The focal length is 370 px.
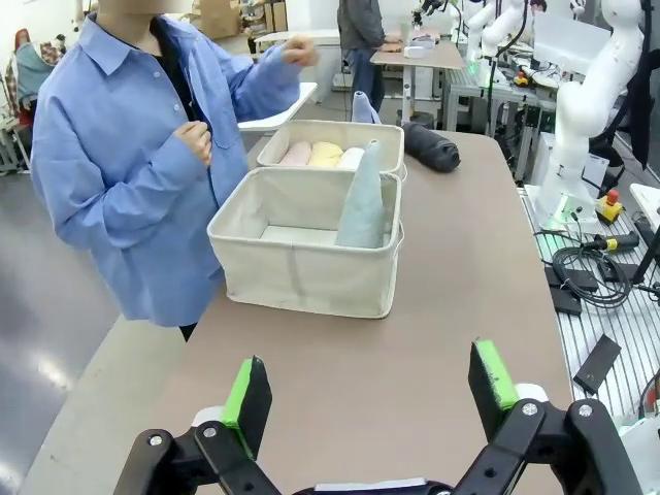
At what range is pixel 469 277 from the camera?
0.638m

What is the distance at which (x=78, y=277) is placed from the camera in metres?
2.054

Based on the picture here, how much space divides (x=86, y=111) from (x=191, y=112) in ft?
0.697

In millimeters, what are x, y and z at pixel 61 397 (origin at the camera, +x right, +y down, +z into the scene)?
(-1302, 706, 1390)

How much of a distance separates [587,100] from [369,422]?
0.879 metres

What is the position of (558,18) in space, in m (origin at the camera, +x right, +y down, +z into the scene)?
(1.483, -1.514, 1.741)

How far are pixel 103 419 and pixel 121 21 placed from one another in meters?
1.532

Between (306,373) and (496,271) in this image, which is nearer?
(306,373)

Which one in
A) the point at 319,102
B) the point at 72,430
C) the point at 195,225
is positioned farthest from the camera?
the point at 319,102

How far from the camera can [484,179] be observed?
88.6 cm

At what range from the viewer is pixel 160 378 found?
1492 millimetres

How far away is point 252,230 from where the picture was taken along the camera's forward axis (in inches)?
27.75

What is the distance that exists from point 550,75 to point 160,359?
2878mm

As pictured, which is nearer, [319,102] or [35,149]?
[35,149]

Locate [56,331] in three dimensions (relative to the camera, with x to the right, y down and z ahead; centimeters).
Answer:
(-155.9, 45.3, 170.5)

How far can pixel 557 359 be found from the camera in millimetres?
491

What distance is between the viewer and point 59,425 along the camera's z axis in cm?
126.0

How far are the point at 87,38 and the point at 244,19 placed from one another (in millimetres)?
4209

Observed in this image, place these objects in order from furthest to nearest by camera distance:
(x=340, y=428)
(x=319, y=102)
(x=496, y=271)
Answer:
(x=319, y=102) → (x=496, y=271) → (x=340, y=428)

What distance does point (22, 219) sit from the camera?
2.676m

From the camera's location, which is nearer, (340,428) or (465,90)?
(340,428)

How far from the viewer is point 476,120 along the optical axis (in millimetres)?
2949

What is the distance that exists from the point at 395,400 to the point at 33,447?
5.775ft
